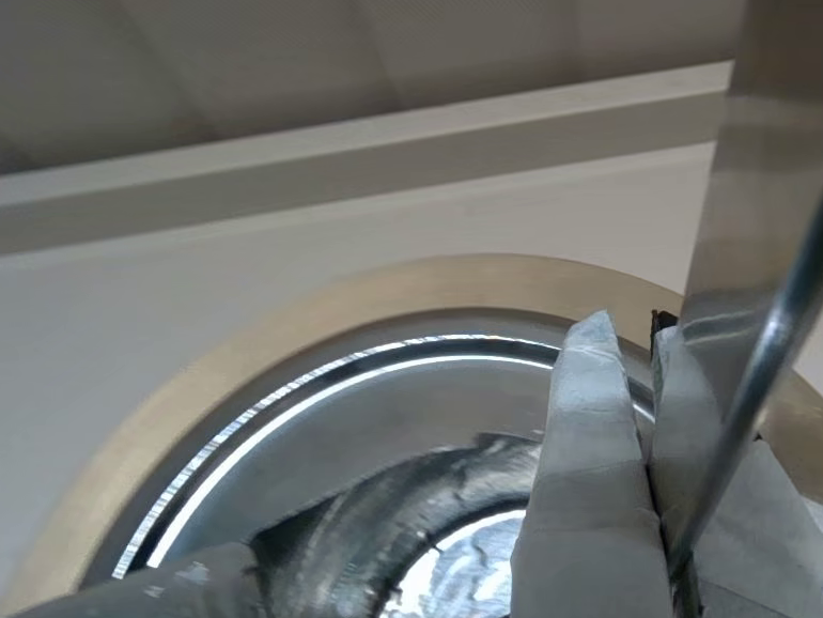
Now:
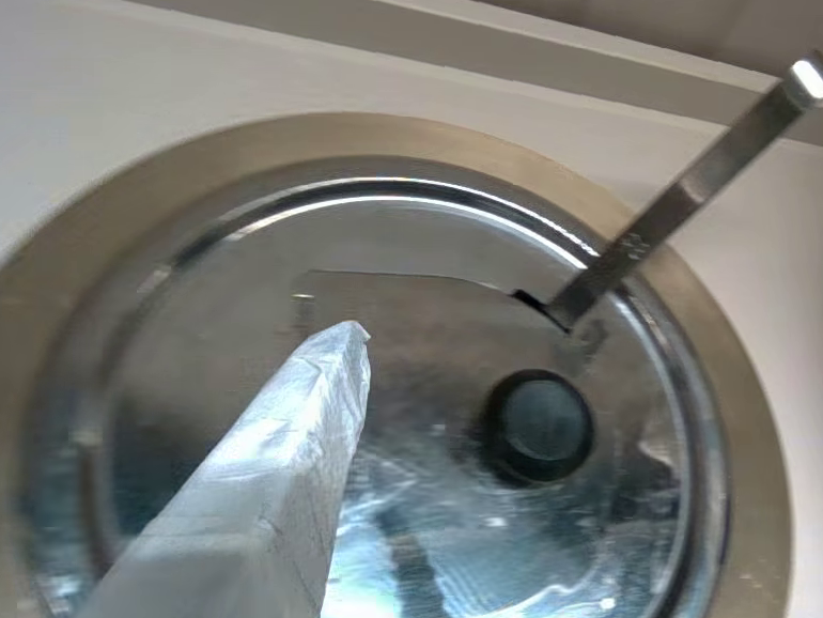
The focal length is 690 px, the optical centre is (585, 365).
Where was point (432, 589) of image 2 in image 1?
out of view
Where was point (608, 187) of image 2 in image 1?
[664, 267]
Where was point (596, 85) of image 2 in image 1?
[631, 140]
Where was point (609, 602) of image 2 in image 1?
out of view
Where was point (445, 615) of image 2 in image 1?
out of view
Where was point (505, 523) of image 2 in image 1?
out of view
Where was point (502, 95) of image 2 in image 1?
[520, 194]
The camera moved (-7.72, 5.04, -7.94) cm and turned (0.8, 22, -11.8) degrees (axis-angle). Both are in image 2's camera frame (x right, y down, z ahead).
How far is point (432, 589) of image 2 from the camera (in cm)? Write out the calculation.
In image 1: out of view, so can't triangulate
Depth by eye ≈ 22.8 cm
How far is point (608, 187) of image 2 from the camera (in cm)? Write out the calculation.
In image 1: (664, 267)
Lens distortion: small
Corrected for the turn = (664, 267) rotated by (-0.8, -22, 11.8) degrees = (414, 265)
Shift in x = 414 − 608 = -194 px
Pixels from centre = 414 − 585 = -171 px
Depth = (focal length × move right − pixels from centre × move ahead) / shift = (690 × (-7.72) − (-171) × (-7.94)) / (-194) = (-5326.8 − 1357.74) / (-194) = -6684.54 / (-194) = 34.5 cm
